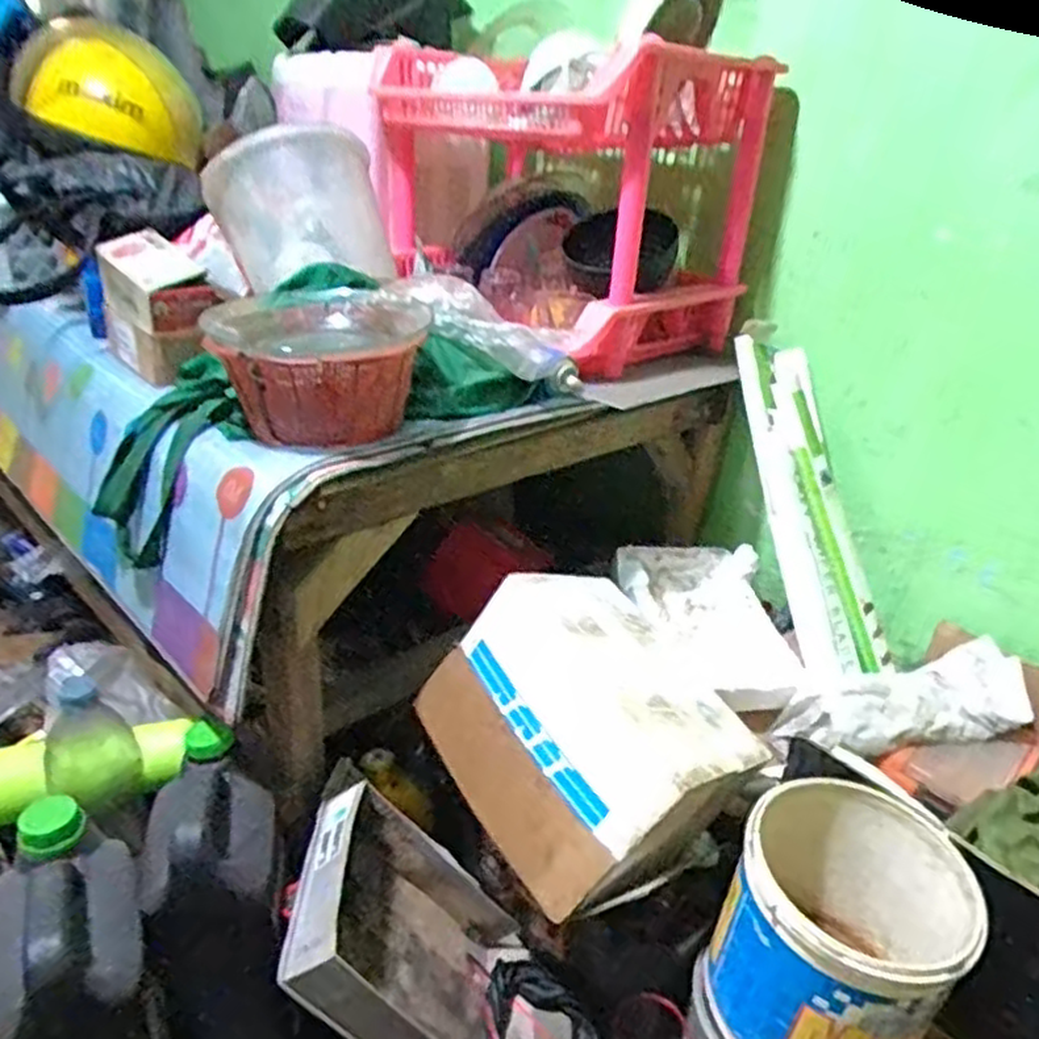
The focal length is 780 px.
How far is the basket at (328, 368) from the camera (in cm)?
76.0
